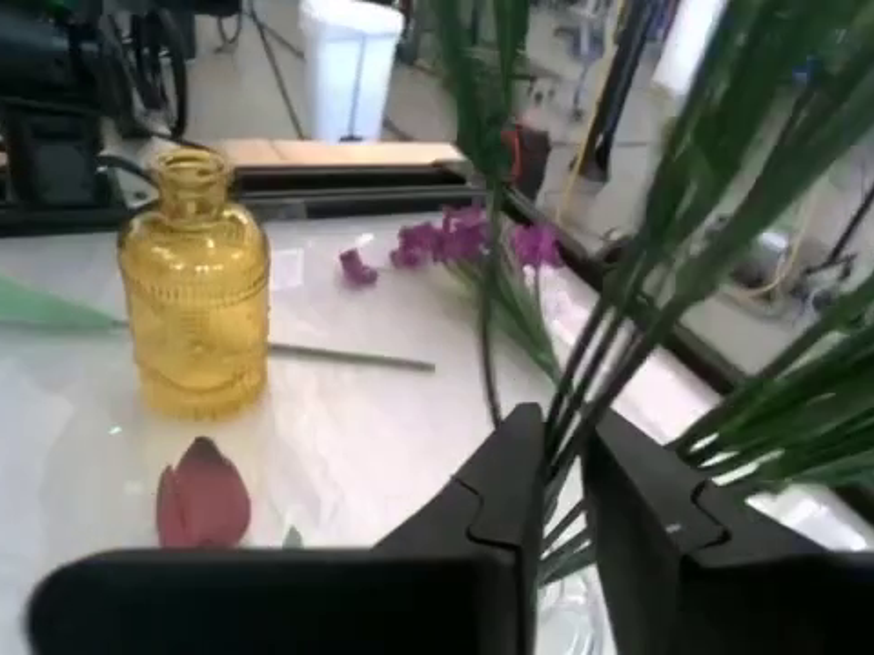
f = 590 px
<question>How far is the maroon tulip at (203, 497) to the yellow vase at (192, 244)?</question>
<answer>~109 mm.</answer>
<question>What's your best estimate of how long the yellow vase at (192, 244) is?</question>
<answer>~133 mm.</answer>
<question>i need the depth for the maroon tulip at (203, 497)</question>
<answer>~236 mm.</answer>
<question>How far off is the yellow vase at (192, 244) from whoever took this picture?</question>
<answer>~258 mm.</answer>
